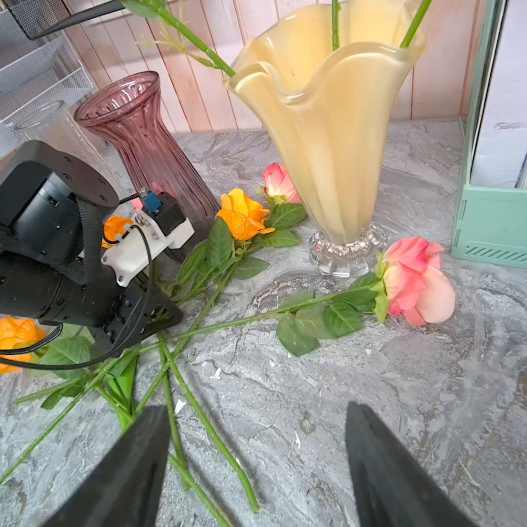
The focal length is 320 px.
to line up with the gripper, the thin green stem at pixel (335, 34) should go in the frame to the left.
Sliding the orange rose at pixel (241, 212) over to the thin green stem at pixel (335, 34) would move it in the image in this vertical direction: up.
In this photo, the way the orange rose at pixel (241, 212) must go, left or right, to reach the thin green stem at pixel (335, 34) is right.
